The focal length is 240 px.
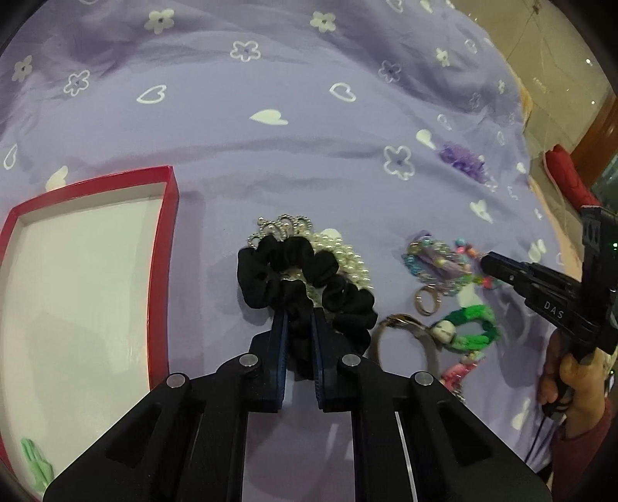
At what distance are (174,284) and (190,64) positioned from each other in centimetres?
27.9

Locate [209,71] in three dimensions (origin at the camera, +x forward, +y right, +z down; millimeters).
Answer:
(214, -108, -225)

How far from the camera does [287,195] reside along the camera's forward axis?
17.8cm

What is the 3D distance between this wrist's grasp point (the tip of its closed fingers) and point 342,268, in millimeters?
45

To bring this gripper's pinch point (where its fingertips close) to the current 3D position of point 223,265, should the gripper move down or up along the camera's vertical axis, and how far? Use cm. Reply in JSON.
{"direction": "up", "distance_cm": 2.8}

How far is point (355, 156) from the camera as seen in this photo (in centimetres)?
21.1

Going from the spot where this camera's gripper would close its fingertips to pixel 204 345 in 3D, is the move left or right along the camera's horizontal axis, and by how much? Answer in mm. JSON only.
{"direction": "left", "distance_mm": 52}

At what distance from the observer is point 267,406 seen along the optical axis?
6.6 centimetres

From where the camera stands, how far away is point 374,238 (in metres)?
0.179

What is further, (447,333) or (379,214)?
(379,214)

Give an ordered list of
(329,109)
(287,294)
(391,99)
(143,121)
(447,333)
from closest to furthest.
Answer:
(287,294), (447,333), (143,121), (329,109), (391,99)

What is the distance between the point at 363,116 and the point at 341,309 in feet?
0.840

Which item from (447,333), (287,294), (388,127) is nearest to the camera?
(287,294)

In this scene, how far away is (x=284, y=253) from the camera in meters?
0.126

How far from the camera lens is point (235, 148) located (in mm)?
185

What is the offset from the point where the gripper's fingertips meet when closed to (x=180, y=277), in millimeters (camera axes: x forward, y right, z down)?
(5, -73, -20)

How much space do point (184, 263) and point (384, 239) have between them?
14.8 cm

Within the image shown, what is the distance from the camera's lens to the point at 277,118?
21.2cm

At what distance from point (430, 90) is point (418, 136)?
16.1 centimetres

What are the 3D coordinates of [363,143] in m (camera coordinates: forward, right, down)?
(0.220, 0.067, -0.113)

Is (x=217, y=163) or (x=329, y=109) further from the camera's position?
(x=329, y=109)

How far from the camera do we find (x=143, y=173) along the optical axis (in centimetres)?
14.0

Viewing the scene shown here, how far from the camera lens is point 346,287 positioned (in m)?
0.123

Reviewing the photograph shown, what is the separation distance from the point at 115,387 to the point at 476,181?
429mm

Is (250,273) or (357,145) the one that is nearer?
(250,273)

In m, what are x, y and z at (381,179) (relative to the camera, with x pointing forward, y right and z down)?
(0.209, 0.080, -0.071)

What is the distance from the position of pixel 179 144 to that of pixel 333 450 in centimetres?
25.5
